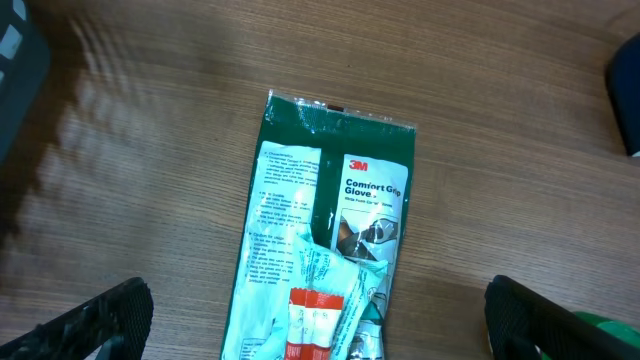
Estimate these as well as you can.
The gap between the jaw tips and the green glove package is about 17.2 cm.
